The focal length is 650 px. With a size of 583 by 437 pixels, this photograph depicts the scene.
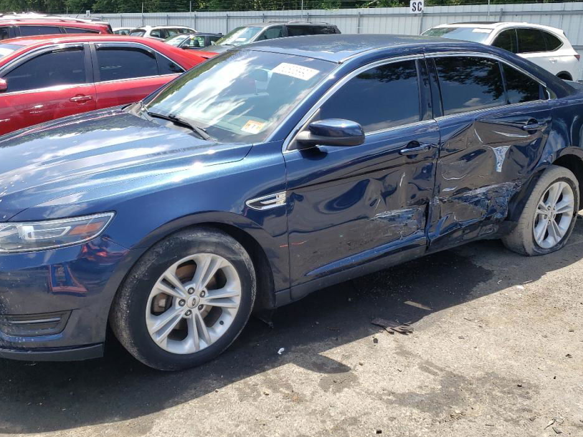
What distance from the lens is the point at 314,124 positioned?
352 centimetres

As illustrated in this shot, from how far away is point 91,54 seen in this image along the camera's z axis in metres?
6.85

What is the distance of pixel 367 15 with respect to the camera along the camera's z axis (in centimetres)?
2110

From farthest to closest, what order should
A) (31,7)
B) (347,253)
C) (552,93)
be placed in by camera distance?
(31,7)
(552,93)
(347,253)

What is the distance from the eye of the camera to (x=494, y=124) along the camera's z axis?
15.0 feet

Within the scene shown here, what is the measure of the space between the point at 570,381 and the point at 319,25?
13488 millimetres

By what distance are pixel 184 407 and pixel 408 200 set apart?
74.8 inches

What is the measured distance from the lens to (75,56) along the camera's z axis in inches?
266

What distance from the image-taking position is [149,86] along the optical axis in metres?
7.10

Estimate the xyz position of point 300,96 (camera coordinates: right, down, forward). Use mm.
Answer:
(53, -722, 3812)

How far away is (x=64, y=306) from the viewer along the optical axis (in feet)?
9.73

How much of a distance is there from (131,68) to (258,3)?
93.5 ft

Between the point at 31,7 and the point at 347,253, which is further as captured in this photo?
the point at 31,7

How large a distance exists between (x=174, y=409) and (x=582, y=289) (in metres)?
3.06

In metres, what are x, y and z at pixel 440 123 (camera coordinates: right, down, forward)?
(0.97, -0.62, 4.25)

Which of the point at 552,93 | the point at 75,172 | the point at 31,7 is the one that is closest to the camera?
the point at 75,172

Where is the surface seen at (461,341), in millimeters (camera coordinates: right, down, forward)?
(1002, 724, 3867)

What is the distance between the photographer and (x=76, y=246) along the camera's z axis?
9.67 ft

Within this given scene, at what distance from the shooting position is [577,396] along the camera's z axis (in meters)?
3.35

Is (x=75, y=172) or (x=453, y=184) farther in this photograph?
(x=453, y=184)

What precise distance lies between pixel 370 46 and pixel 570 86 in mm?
2132

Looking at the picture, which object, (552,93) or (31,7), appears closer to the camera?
(552,93)

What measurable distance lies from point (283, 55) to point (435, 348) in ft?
6.88
